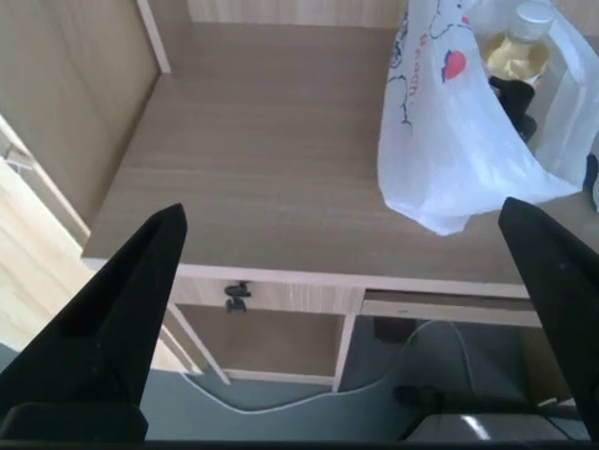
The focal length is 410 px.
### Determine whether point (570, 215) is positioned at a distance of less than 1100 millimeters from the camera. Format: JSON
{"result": true}

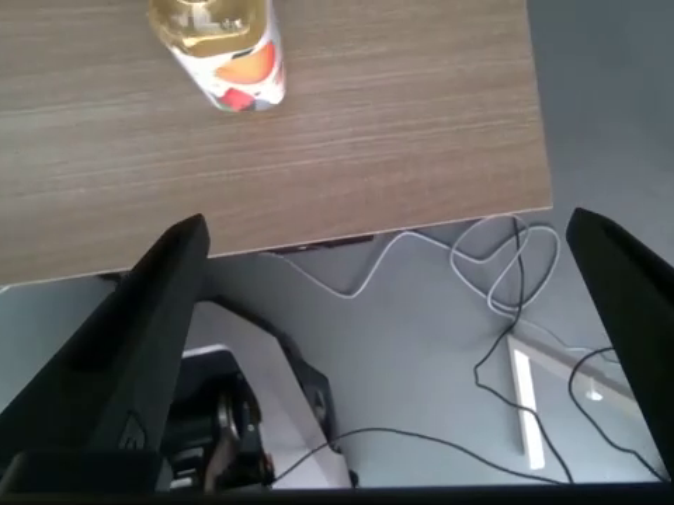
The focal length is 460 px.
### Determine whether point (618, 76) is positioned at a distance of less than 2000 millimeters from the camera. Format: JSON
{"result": true}

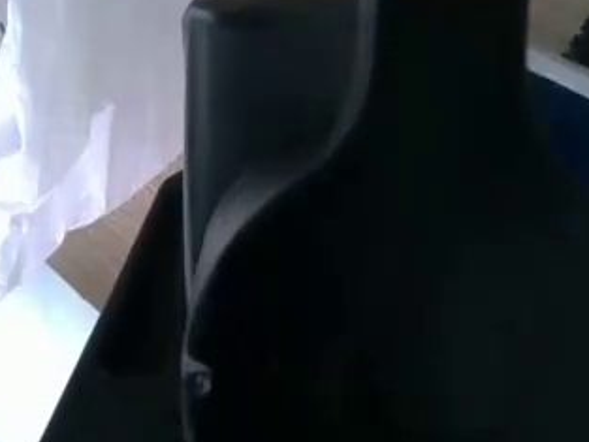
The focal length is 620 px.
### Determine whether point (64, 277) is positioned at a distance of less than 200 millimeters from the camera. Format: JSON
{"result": false}

